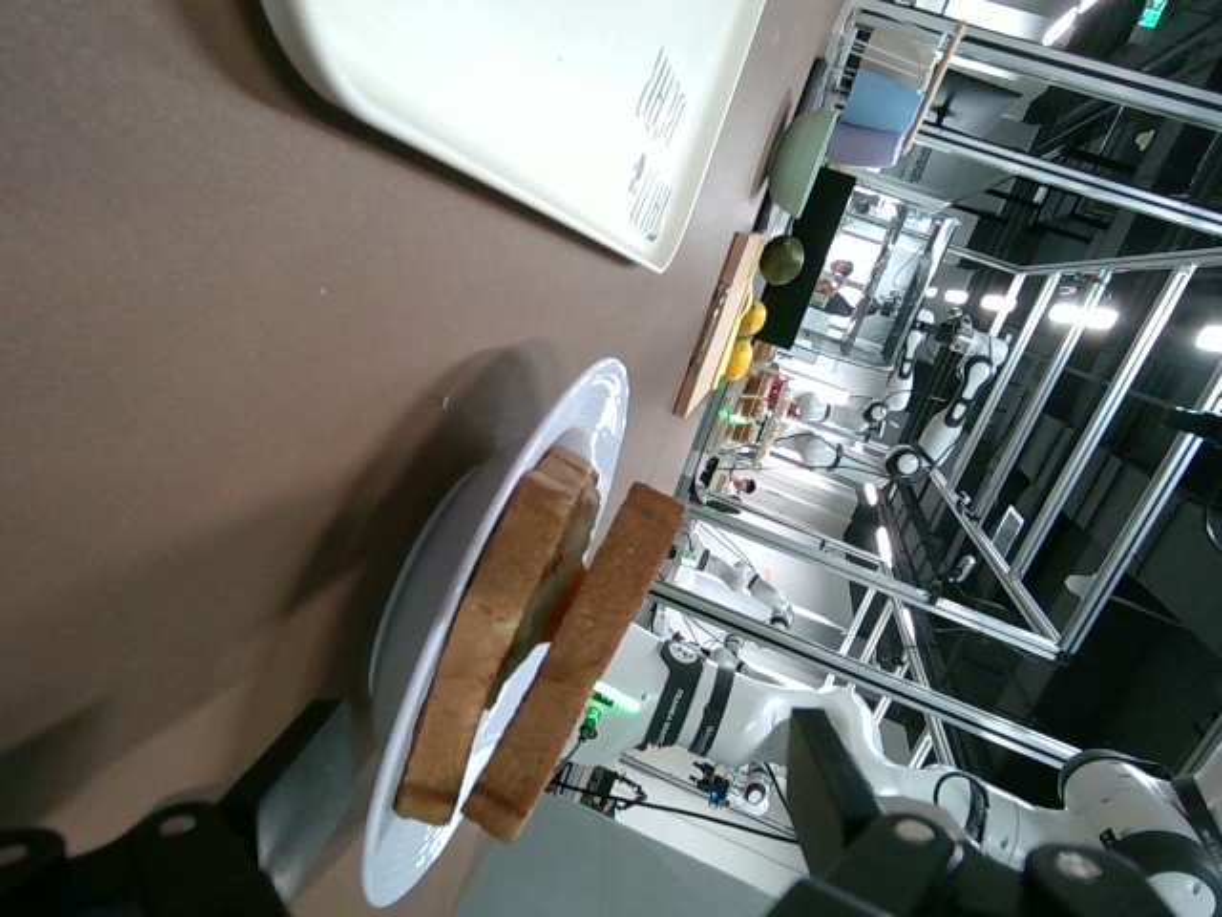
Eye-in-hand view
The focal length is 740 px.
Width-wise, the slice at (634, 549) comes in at 1.6 cm.
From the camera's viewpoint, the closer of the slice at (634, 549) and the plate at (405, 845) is the slice.
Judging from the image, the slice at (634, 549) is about 11.4 cm long.
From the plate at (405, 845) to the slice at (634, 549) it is 14.3 cm.
